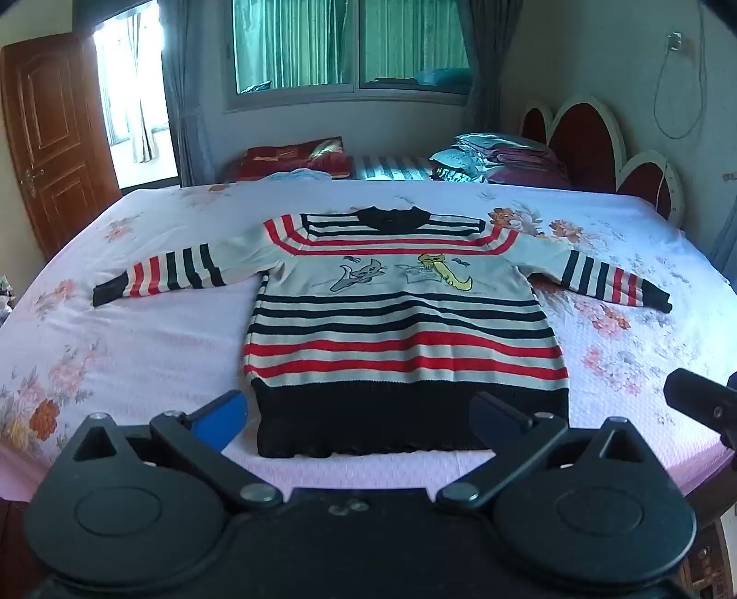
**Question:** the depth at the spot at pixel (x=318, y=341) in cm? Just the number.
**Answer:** 44.8

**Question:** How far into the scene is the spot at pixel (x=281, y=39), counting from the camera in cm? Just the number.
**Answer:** 206.2

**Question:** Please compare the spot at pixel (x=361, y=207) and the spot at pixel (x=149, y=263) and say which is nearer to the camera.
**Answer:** spot at pixel (x=149, y=263)

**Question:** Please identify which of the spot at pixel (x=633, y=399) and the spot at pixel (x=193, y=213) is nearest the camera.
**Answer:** spot at pixel (x=633, y=399)

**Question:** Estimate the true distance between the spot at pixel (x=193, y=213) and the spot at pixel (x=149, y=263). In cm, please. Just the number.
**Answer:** 23.3

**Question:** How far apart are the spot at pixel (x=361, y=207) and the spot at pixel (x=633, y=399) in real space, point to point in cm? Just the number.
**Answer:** 67.6

